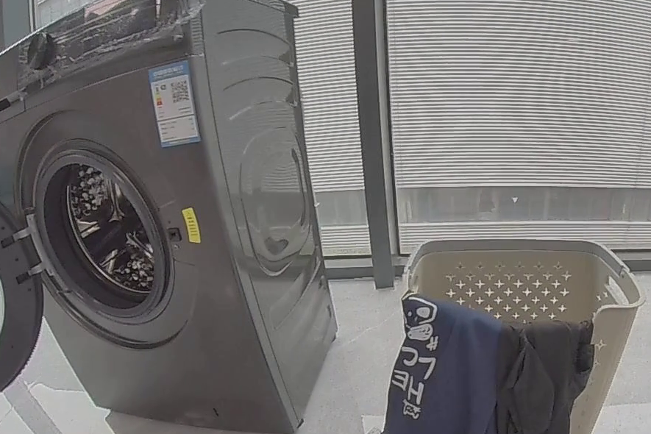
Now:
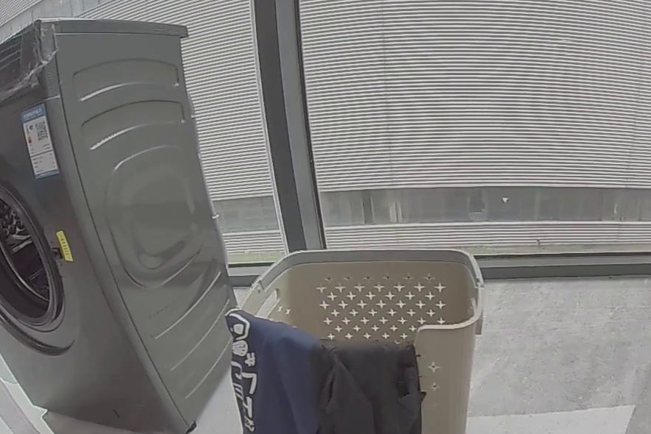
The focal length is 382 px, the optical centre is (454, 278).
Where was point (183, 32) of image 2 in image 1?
[287, 9]
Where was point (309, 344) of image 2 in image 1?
[497, 325]
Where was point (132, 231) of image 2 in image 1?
[259, 214]
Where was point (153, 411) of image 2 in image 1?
[264, 408]
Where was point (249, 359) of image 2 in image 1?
[432, 343]
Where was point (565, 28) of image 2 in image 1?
[638, 36]
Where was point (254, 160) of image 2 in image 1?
[331, 152]
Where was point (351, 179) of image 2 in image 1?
[430, 173]
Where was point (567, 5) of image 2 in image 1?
[640, 15]
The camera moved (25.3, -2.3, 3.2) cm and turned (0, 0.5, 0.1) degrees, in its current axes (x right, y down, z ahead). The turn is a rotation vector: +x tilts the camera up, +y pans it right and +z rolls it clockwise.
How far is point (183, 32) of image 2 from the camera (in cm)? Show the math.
Match in image 1: (287, 9)
Lens distortion: too large to triangulate
Estimated depth ≈ 64.3 cm
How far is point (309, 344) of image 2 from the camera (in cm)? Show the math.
Match in image 1: (497, 325)
Lens distortion: too large to triangulate
Estimated depth ≈ 49.8 cm
